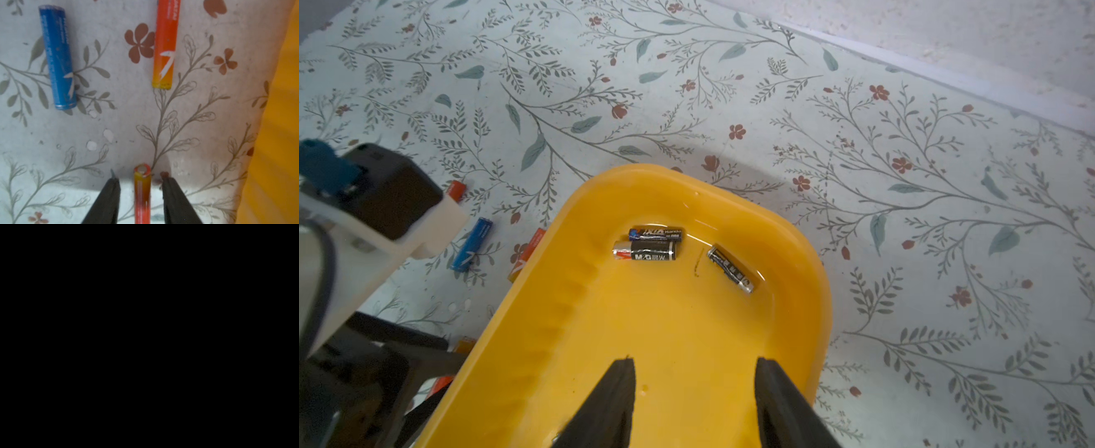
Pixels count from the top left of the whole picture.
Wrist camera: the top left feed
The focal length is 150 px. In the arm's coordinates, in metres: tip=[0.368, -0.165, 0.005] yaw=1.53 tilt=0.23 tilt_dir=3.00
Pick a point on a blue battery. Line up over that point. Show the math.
Blue battery: at (58, 57)
Going straight down, the gripper lands at: (145, 186)
Offset right in the image ≈ -0.042 m
Offset up in the image ≈ 0.073 m
Image right, in the arm's axes = (cos(yaw), sin(yaw)) = (cos(1.53), sin(1.53)) = (0.041, 0.999)
Image up, in the arm's axes = (-sin(yaw), cos(yaw)) = (-0.999, 0.041)
Move = offset right × image right + offset up × image up = -0.042 × (0.041, 0.999) + 0.073 × (-0.999, 0.041) = (-0.075, -0.039) m
New position = tip + move = (0.368, -0.165) + (-0.075, -0.039) = (0.293, -0.204) m
Distance to move = √((-0.075)² + (-0.039)²) = 0.085 m
Already lined up (within 0.02 m)? 0.085 ≥ 0.02, so no
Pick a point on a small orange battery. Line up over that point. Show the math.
Small orange battery: at (141, 205)
Going straight down, the gripper lands at: (145, 186)
Offset right in the image ≈ -0.003 m
Offset up in the image ≈ -0.006 m
Image right, in the arm's axes = (cos(yaw), sin(yaw)) = (cos(1.53), sin(1.53)) = (0.041, 0.999)
Image up, in the arm's axes = (-sin(yaw), cos(yaw)) = (-0.999, 0.041)
Move = offset right × image right + offset up × image up = -0.003 × (0.041, 0.999) + (-0.006) × (-0.999, 0.041) = (0.006, -0.003) m
New position = tip + move = (0.368, -0.165) + (0.006, -0.003) = (0.374, -0.168) m
Distance to move = √(0.006² + (-0.003)²) = 0.007 m
Already lined up (within 0.02 m)? 0.007 < 0.02, so yes
